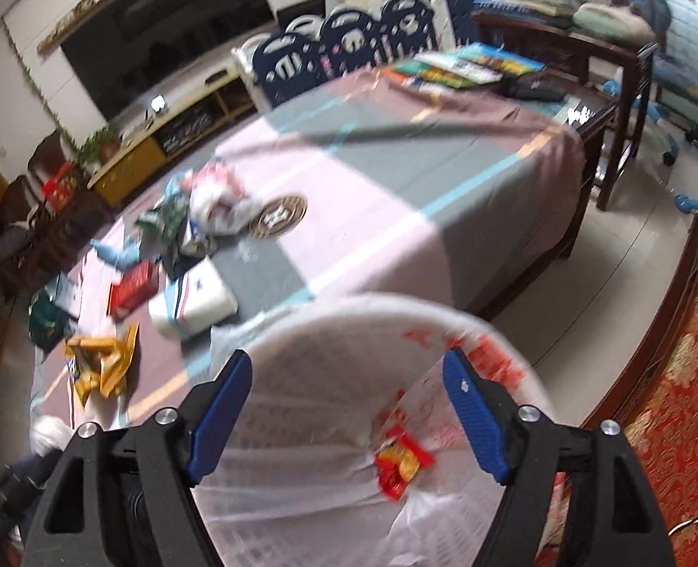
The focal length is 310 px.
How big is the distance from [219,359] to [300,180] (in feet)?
0.865

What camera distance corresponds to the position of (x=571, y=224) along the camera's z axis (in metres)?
0.601

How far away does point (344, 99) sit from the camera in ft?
1.778

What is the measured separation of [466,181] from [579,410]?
1.811 ft

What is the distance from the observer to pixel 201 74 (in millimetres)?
1924

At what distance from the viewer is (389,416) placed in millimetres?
357

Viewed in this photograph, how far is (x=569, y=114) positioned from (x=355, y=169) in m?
0.360

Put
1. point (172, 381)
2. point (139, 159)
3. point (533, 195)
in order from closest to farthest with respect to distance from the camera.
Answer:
point (172, 381), point (533, 195), point (139, 159)

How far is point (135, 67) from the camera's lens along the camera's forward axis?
155.4 cm

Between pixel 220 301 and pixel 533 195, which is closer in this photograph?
pixel 220 301

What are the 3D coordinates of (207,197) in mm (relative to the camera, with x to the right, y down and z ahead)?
(-175, -105, 345)

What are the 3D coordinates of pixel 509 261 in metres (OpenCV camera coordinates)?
(0.213, -0.028, 0.370)

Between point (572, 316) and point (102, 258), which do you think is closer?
point (102, 258)

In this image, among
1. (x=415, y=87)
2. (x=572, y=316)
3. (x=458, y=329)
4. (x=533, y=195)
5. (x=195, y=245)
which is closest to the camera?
(x=458, y=329)

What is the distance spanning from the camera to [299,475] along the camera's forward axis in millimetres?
289

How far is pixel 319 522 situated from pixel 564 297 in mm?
710

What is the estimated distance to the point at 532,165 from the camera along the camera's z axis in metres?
0.300

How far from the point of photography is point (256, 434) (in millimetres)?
265

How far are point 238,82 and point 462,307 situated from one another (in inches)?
93.40

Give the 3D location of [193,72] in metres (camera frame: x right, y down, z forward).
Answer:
(-1.297, -1.736, 1.879)

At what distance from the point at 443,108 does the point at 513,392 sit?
0.422 meters

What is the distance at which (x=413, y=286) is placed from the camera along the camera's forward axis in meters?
0.297
